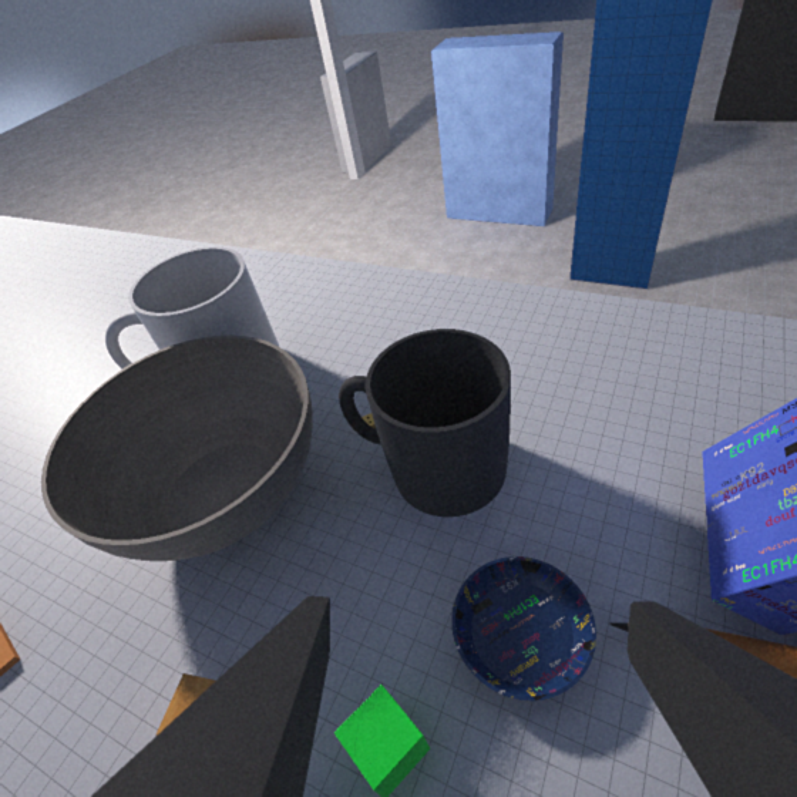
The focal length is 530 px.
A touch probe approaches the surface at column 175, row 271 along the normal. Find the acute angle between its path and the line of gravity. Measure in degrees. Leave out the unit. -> 90
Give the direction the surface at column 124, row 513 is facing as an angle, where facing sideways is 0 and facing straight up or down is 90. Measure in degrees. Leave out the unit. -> 38
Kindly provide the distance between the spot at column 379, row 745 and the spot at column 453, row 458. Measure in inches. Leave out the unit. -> 5.5
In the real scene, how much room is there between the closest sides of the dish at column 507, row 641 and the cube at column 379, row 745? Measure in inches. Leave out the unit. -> 1.4
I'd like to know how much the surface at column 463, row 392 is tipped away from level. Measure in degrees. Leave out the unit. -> 88
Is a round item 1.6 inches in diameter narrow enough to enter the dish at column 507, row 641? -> yes
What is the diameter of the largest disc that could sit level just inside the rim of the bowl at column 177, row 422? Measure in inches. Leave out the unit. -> 6.3
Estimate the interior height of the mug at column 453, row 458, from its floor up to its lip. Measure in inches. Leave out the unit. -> 3.4
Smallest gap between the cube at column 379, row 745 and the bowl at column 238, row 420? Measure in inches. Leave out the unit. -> 4.3
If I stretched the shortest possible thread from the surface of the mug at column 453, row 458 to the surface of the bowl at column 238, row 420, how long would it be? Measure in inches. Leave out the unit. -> 0.7
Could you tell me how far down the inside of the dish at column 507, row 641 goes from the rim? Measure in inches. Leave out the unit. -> 0.5
